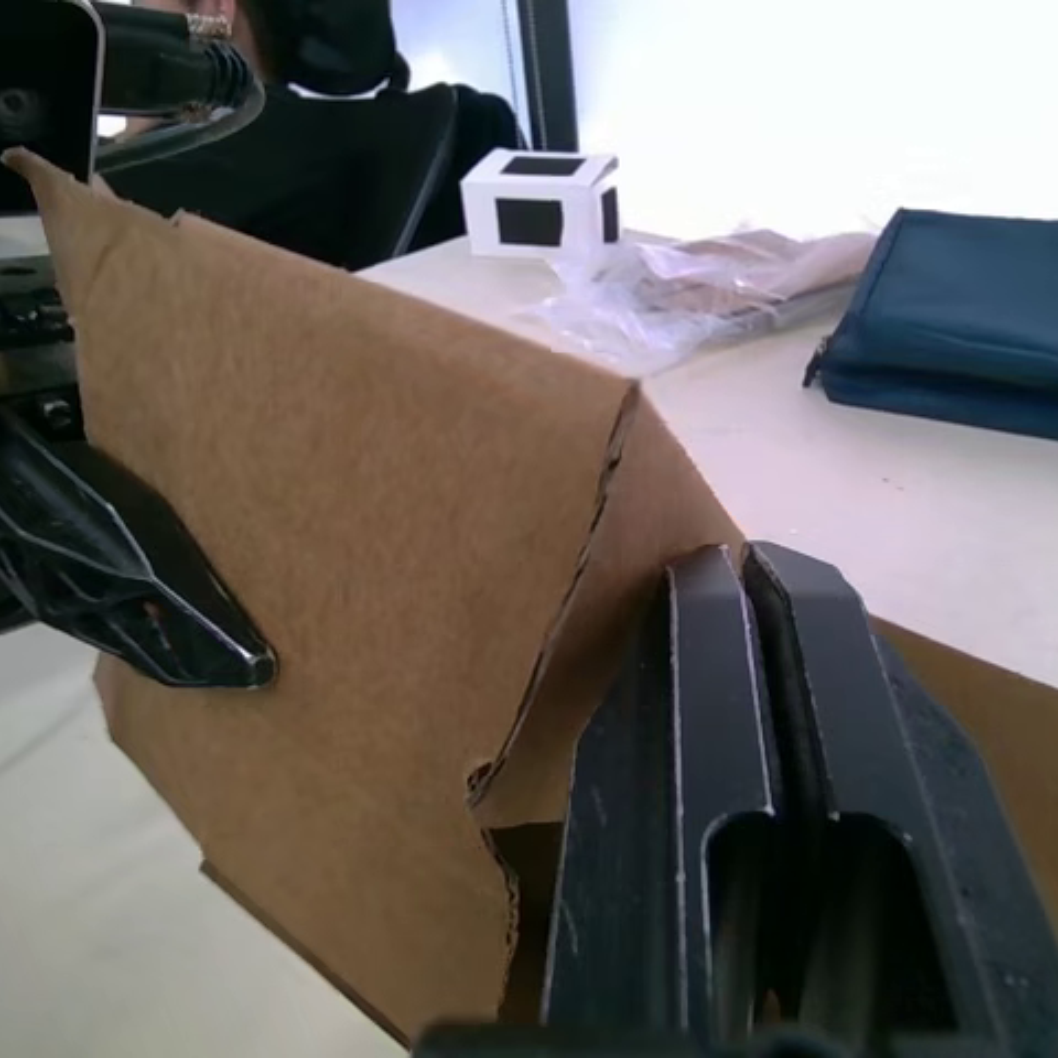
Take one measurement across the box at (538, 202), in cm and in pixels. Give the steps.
Actual span ~ 13.1 cm
Edge pixels: (466, 202), (616, 202)
Span in pixels = 616 - 466 = 150 px
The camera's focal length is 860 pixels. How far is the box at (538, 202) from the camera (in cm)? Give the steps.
Distance from the camera = focal length * actual span / span in pixels = 860 * 13.1 / 150 = 75.1 cm
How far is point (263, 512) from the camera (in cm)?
10.8
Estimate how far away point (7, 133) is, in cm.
13.1
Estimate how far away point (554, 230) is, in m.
0.729
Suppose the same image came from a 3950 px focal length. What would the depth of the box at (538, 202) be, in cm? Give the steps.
Distance from the camera = focal length * actual span / span in pixels = 3950 * 13.1 / 150 = 345.0 cm
